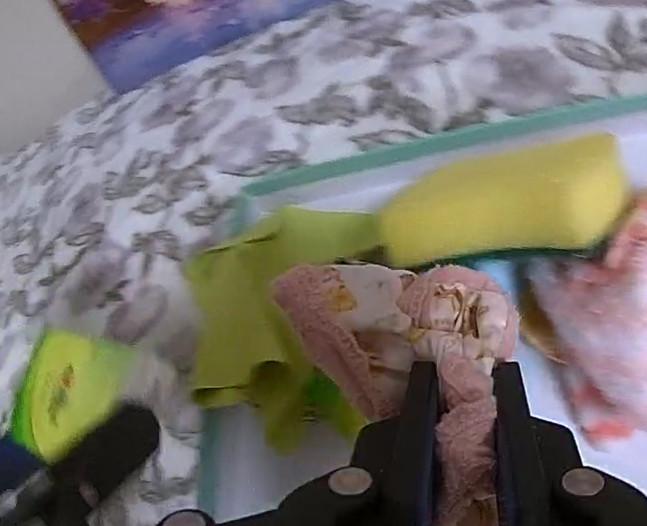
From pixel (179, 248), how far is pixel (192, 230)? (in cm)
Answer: 1.7 cm
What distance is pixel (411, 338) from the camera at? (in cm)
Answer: 12.7 cm
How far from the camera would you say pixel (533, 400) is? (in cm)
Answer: 22.7 cm
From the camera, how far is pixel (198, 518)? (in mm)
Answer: 75 mm
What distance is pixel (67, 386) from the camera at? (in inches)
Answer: 6.6 in
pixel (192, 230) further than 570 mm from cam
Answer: nope
